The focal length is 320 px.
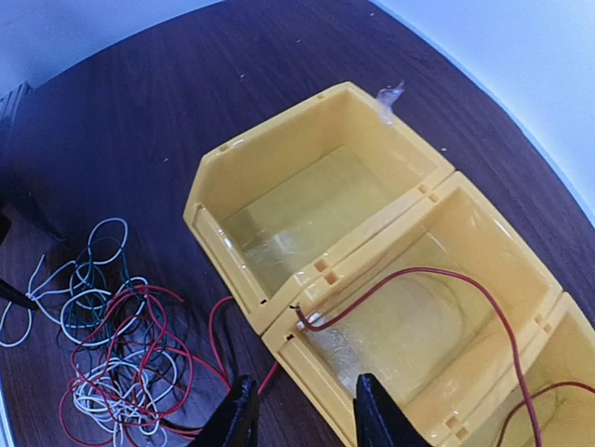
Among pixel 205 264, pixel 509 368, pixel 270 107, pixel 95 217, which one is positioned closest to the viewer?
pixel 509 368

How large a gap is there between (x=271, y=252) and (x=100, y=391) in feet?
0.668

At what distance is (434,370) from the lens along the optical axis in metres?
0.218

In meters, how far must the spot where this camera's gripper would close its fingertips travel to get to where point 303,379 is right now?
0.113

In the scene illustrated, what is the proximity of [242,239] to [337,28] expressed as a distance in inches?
14.58

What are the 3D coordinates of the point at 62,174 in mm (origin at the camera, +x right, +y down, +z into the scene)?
(-310, -61, 324)

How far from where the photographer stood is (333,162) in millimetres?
304

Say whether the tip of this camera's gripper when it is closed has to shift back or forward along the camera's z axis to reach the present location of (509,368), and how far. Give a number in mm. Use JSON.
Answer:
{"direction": "forward", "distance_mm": 54}

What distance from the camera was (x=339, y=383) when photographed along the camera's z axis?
184 millimetres

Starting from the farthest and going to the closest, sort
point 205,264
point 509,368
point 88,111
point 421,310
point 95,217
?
point 88,111 → point 95,217 → point 205,264 → point 421,310 → point 509,368

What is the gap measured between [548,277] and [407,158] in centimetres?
14.0

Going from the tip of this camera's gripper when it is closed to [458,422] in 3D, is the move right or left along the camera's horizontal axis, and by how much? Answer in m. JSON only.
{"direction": "right", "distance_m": 0.085}

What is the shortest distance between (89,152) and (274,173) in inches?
10.24

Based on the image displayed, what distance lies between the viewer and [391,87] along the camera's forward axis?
361 mm

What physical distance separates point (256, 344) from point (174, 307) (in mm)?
78

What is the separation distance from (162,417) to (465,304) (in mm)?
271

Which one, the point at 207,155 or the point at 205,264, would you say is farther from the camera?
the point at 205,264

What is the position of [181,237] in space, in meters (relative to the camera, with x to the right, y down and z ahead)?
(-0.112, 0.014, 0.280)

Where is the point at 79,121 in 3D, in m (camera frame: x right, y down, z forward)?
(-0.325, -0.146, 0.366)

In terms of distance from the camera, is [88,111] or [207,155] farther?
[88,111]

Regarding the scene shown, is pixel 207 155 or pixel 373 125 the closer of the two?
pixel 207 155

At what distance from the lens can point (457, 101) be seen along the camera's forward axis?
35.0cm

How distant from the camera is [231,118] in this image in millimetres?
343

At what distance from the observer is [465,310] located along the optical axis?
0.779ft

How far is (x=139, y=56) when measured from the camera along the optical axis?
427mm

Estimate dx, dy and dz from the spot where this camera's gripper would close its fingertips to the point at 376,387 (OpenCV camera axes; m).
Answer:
(0.020, -0.007, -0.013)

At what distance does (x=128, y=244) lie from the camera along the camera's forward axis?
0.278 meters
